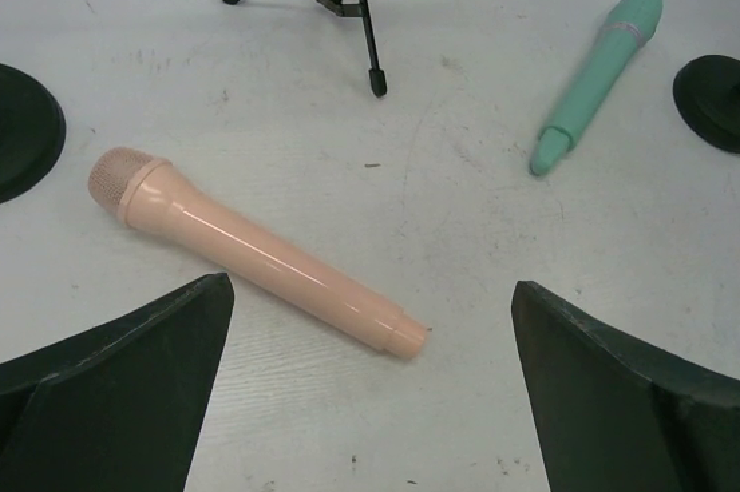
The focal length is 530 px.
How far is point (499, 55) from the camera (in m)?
0.477
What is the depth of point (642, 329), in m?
0.399
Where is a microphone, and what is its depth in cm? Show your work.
Pixel: (138, 186)
Edge pixels: (94, 166), (426, 331)
Size in the image = sqrt((426 - 94)^2 + (331 - 166)^2) = 371 px
Real size ≈ 23.1 cm
Distance from the camera = focal length * real size / size in the image = 530 * 23.1 / 371 = 33.0 cm
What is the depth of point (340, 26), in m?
0.454
